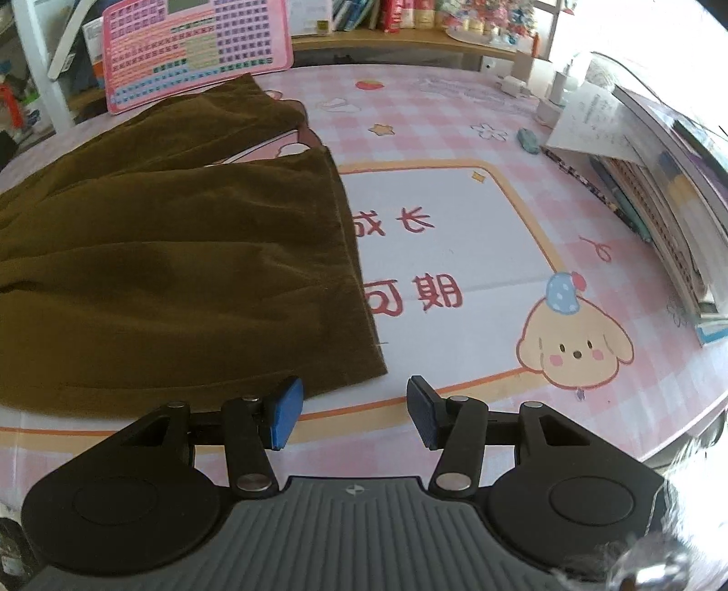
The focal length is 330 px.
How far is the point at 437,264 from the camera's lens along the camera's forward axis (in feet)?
0.720

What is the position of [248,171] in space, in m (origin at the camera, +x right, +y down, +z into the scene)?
(-0.080, -0.101, 0.239)

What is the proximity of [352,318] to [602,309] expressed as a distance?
18.6 cm

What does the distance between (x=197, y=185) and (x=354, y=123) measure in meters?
0.186

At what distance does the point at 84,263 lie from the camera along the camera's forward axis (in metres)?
0.193

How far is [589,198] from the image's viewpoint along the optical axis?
275 mm

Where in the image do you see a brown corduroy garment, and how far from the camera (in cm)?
[173,255], 20.3 cm

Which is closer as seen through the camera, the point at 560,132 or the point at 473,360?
the point at 473,360

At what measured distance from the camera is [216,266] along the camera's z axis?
0.202 metres

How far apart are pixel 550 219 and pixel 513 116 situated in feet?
0.715

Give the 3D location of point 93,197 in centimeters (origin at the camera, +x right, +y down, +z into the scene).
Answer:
(-21.6, -8.8, 21.3)

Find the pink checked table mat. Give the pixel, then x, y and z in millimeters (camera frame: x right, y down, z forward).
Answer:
(455, 255), at (71, -33, 225)

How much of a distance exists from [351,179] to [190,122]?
0.643 feet

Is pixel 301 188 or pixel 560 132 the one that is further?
pixel 560 132

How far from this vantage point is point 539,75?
15.25 inches

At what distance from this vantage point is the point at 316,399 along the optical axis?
0.171 m

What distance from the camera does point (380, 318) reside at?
19.7cm

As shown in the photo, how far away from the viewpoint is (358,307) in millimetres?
190

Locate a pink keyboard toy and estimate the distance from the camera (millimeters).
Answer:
[196, 50], 382 millimeters

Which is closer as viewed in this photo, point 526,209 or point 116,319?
point 116,319
